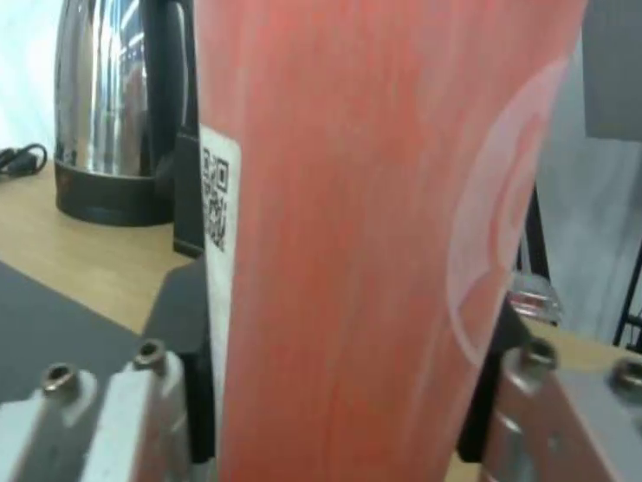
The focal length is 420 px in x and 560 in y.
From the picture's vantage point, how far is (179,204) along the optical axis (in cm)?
40.7

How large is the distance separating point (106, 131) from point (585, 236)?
2.464 meters

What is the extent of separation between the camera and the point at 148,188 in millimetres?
465

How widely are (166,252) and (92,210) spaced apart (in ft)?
0.359

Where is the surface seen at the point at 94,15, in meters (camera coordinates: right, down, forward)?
(-0.231, -0.172, 0.417)

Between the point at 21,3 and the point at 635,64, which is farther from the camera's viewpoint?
the point at 635,64

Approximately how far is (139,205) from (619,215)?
243.4cm

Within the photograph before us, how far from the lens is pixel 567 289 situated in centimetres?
237.1

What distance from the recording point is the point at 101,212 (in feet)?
1.487

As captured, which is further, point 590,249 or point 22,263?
point 590,249

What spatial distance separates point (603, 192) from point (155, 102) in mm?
2398

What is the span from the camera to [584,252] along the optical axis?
2.319 meters

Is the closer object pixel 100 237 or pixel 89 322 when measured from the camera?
pixel 89 322

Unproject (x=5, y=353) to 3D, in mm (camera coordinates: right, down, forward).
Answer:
(-188, 50, 233)

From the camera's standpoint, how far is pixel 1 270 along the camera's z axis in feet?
1.048

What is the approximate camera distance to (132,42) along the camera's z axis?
16.87 inches

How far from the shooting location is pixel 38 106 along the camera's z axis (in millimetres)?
689

